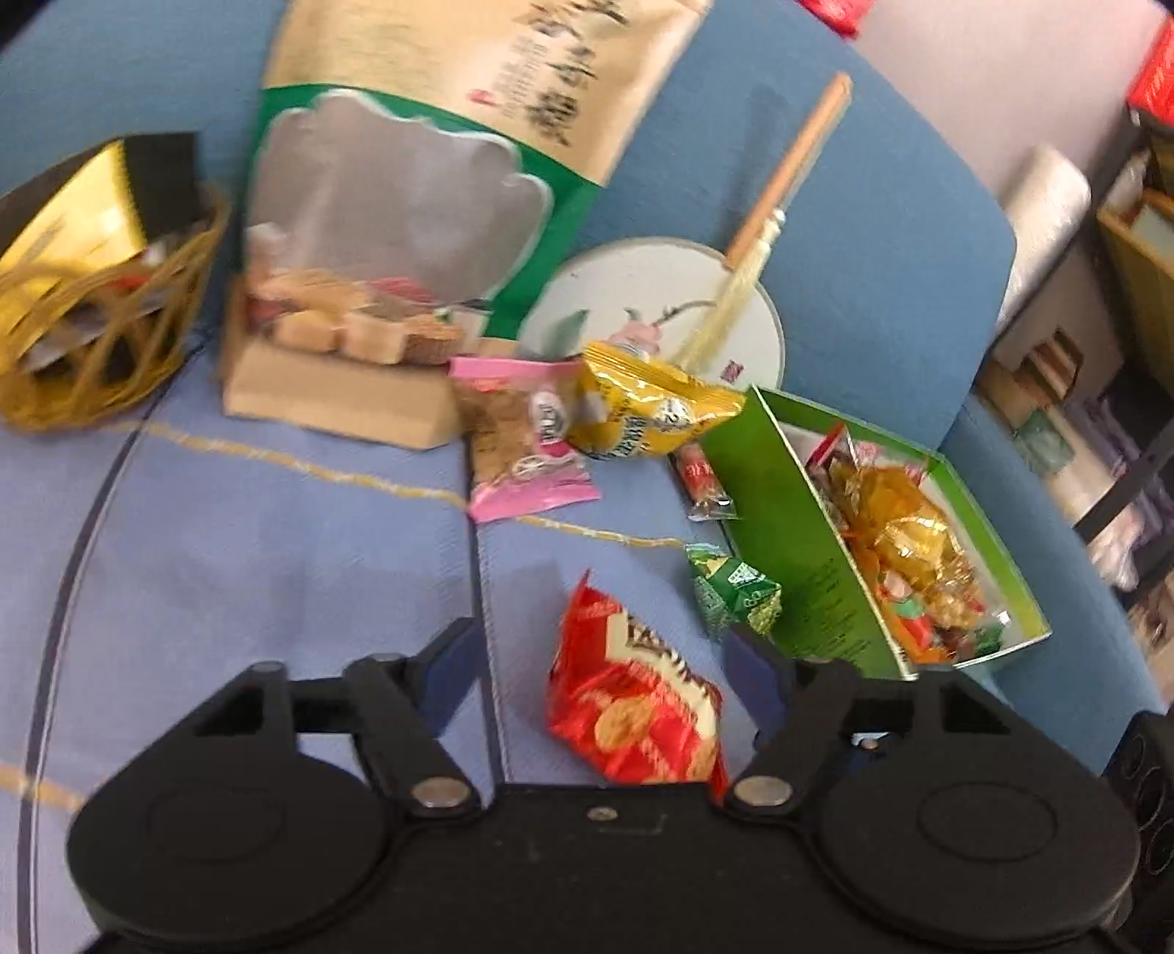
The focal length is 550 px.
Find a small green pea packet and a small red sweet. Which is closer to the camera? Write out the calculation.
Small green pea packet: at (734, 591), depth ~ 25.2 cm
Small red sweet: at (701, 478), depth ~ 31.8 cm
Depths: 25.2 < 31.8
Closer to the camera: small green pea packet
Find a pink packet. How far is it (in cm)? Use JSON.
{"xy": [525, 448], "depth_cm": 23.7}
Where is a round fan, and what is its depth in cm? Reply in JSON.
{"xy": [661, 309], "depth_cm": 29.8}
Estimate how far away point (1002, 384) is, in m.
0.52
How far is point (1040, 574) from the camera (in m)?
0.36
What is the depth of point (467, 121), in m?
0.17
